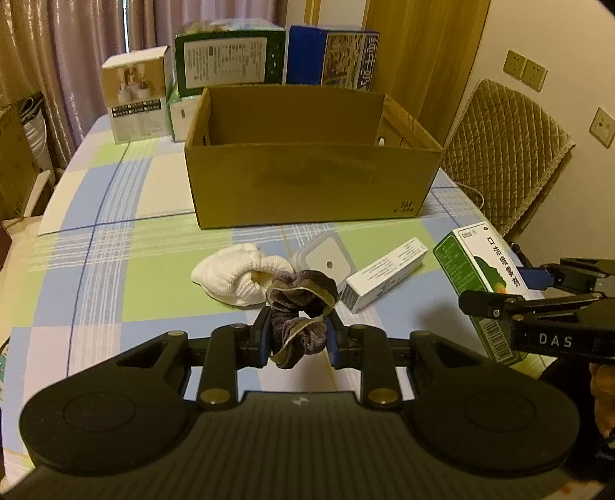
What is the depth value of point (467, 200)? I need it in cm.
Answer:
I'd estimate 50.3 cm.
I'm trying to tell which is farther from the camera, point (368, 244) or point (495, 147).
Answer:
My answer is point (495, 147).
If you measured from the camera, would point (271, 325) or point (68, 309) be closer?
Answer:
The nearer one is point (271, 325).
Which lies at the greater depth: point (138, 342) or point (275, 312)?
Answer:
Point (138, 342), I'd say.
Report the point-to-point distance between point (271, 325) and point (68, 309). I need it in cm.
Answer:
Estimated: 30.8 cm.
